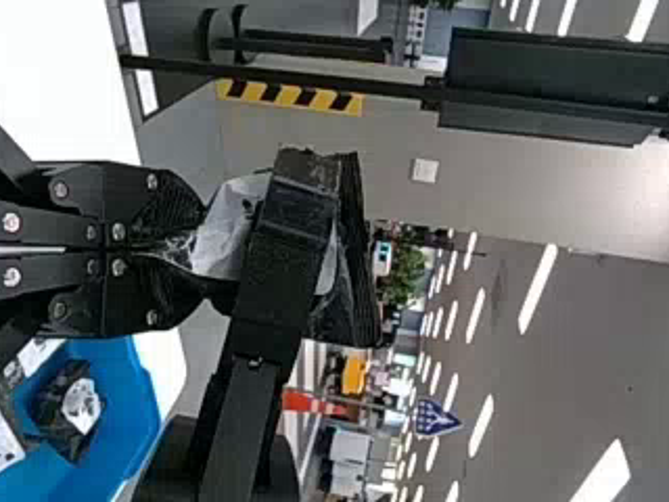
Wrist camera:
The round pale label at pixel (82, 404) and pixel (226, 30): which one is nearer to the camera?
The round pale label at pixel (82, 404).
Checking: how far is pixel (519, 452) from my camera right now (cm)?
About 434.1 centimetres.
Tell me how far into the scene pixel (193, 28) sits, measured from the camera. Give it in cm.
About 209.9 centimetres.
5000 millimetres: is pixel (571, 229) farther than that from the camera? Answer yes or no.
No.
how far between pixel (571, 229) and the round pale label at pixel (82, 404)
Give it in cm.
About 250.5 centimetres.
